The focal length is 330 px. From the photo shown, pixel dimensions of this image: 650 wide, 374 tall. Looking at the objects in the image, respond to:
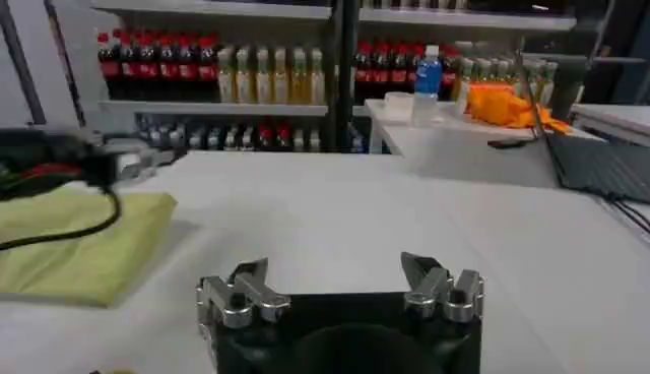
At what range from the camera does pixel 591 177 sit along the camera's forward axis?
62.6 centimetres

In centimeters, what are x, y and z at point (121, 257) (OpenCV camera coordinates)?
(-22.2, 7.0, 35.4)

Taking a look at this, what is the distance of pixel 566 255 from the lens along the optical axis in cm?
41.2

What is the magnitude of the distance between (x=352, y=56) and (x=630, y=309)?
41.47 inches

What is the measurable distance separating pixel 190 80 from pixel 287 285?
3.828 ft

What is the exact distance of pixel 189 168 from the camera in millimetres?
590

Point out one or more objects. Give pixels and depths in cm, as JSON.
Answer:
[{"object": "flat folded cloth", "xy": [77, 244], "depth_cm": 37.3}]

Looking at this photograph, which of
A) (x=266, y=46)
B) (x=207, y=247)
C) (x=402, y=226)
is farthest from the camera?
(x=266, y=46)

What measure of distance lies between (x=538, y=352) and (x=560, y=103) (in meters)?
1.597

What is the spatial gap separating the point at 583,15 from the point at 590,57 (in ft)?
0.563

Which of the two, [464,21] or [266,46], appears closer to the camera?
[464,21]

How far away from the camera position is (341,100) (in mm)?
1247

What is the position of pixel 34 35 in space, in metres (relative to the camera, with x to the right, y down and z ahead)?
(-1.500, -0.801, 1.678)

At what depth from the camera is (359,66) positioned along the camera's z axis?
1.302m

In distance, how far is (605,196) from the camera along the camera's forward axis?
0.565m

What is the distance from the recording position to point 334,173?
23.54 inches

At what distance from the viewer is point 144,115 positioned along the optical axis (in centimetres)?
154.8

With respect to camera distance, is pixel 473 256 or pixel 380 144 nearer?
pixel 473 256
